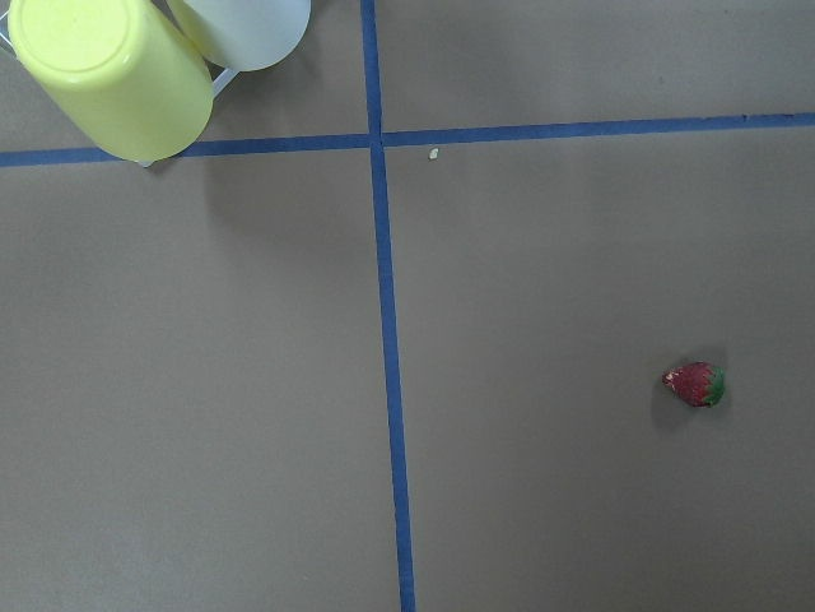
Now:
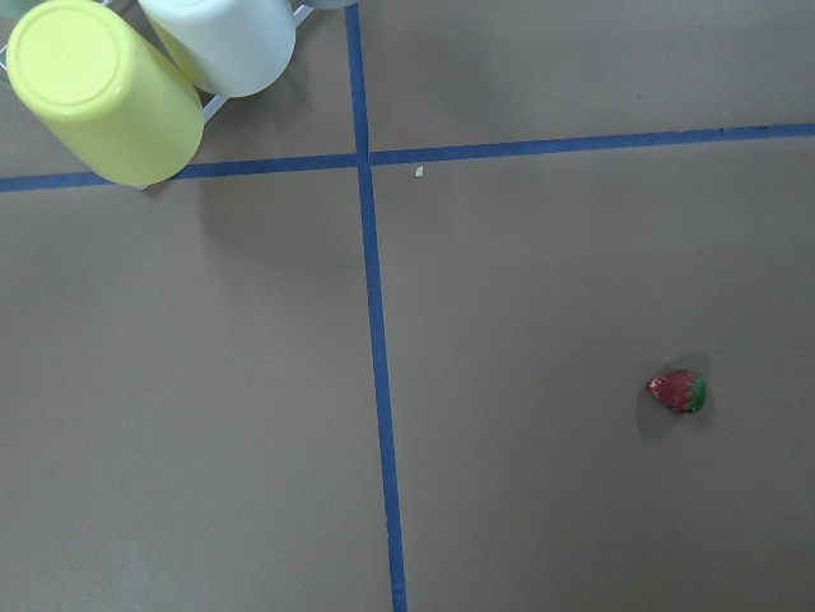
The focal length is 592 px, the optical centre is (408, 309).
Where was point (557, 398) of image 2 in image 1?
[571, 389]
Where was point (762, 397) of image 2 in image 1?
[779, 391]
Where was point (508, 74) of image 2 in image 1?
[527, 54]
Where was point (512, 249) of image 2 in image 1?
[528, 235]
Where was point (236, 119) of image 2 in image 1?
[245, 95]
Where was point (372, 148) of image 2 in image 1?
[385, 129]
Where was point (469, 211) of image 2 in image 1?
[484, 195]
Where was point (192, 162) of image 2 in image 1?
[200, 139]
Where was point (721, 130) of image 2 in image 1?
[744, 117]
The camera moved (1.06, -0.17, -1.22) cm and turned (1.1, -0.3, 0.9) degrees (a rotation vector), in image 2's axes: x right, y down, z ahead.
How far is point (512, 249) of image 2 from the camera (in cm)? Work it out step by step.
Match in image 1: (528, 235)
Lens distortion: small
With the camera's turn undone = (528, 235) rotated by (-1.1, 0.3, -0.9) degrees = (530, 245)
Disparity in x = 530 - 512 = 18 px
Pixels from centre = 530 - 408 = 122 px
Depth = (focal length × move right - pixels from centre × move ahead) / disparity = (592 × 1.06 - 122 × (-1.22)) / 18 = (627.52 - (-148.84)) / 18 = 776.36 / 18 = 43.1 cm
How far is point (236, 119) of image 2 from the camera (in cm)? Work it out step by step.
Match in image 1: (245, 95)
Lens distortion: small
With the camera's turn undone = (245, 95) rotated by (-1.1, 0.3, -0.9) degrees = (246, 111)
Disparity in x = 246 - 236 = 10 px
Pixels from centre = 246 - 408 = -162 px
Depth = (focal length × move right - pixels from centre × move ahead) / disparity = (592 × 1.06 - (-162) × (-1.22)) / 10 = (627.52 - 197.64) / 10 = 429.88 / 10 = 43.0 cm
